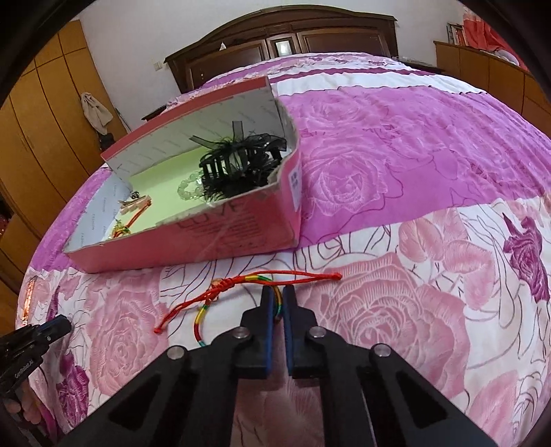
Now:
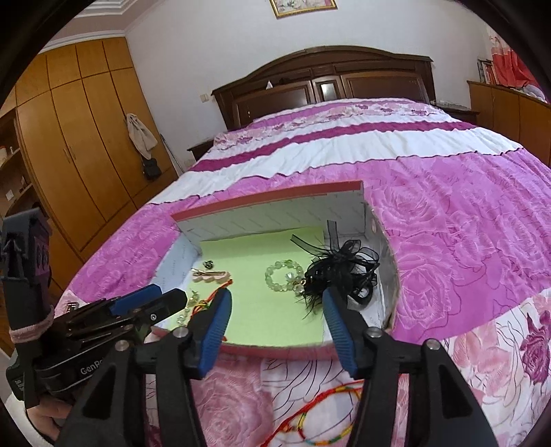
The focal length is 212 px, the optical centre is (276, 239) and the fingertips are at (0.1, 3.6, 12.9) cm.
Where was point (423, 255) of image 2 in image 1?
[349, 145]
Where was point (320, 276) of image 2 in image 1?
[217, 164]
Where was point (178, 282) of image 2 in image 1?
[109, 219]
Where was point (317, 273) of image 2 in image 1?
[214, 162]
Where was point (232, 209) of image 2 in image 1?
[151, 133]
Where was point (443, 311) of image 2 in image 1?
[376, 192]
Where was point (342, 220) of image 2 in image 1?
[256, 123]
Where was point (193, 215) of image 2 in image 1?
[119, 149]
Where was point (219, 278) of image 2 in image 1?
[140, 202]
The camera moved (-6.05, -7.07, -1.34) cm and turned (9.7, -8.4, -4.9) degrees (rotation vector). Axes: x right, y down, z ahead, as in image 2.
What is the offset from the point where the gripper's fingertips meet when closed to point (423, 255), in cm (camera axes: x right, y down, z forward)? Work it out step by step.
Same point in image 1: (349, 145)
Lens distortion: too large to triangulate
Estimated depth ≈ 19.6 cm
Right of the camera ≈ 16.6 cm
Down from the camera ≈ 1.8 cm
From the fingertips = (right, down, depth) - fingertips = (16.6, 1.8, 19.6) - (0.1, 3.6, 12.9) = (16.5, -1.8, 6.7) cm
Between the fingers? no
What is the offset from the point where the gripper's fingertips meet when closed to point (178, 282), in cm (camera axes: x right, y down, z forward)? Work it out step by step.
Same point in image 1: (109, 219)
Lens distortion: too large to triangulate
Estimated depth ≈ 29.5 cm
Right of the camera ≈ -14.9 cm
Down from the camera ≈ 6.5 cm
From the fingertips = (right, down, depth) - fingertips = (-14.9, 6.5, 29.5) - (0.1, 3.6, 12.9) = (-15.0, 2.9, 16.6) cm
Between the fingers? no
